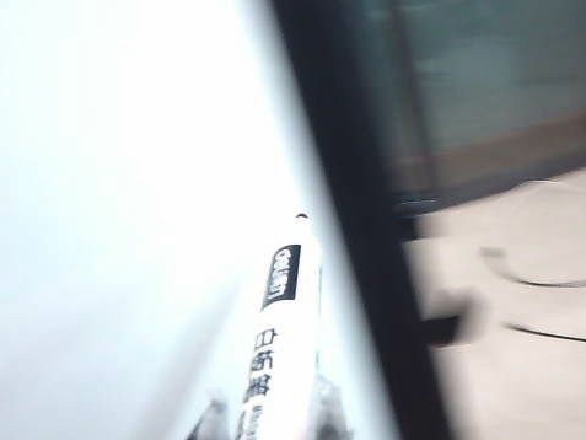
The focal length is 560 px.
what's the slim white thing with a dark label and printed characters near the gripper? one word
Marker
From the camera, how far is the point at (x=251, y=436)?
Around 4.0in
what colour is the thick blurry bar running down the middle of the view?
It's black.
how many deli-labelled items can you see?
Just one
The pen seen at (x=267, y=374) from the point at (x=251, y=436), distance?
Around 0.6in
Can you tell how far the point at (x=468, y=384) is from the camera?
Around 57.3in
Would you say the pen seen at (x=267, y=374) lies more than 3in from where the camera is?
Yes
